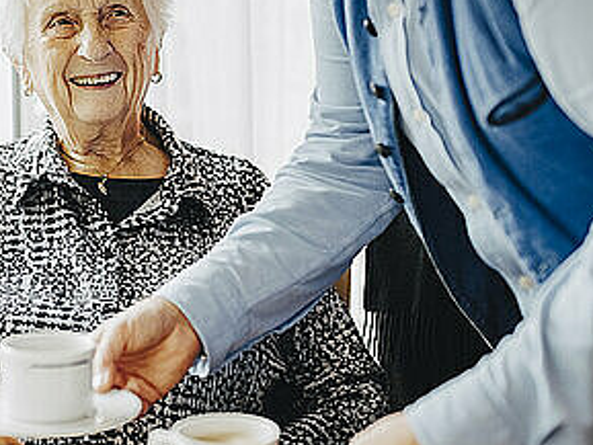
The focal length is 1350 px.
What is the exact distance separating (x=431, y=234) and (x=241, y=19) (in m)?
1.61

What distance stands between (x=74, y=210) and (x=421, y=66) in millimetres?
855

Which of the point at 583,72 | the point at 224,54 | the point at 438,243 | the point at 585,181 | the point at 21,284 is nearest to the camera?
the point at 583,72

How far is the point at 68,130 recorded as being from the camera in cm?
203

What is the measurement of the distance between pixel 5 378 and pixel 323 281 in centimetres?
35

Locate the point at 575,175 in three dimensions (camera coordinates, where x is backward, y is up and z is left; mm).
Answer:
(-1105, 38, -225)

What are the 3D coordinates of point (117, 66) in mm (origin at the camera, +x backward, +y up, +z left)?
(-2010, 233, 267)

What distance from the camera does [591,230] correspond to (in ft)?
3.30

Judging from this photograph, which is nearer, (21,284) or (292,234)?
(292,234)

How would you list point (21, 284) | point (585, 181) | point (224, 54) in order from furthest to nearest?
point (224, 54) > point (21, 284) > point (585, 181)

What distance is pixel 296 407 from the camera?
6.13ft

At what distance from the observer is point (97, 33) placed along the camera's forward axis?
2.00 meters

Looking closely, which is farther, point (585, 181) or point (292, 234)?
point (292, 234)

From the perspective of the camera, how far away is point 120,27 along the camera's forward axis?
6.68ft

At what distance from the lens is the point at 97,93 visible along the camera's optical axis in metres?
1.99

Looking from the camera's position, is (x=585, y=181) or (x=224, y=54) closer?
(x=585, y=181)

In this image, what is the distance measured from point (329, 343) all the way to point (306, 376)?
54mm

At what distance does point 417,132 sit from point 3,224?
85 centimetres

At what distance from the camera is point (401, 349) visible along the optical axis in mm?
2158

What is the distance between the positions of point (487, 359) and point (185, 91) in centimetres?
193

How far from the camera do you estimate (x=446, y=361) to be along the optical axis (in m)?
2.14

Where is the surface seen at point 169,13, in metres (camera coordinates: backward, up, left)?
(-2.11, 0.33, 0.20)

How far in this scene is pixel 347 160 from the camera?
1471mm
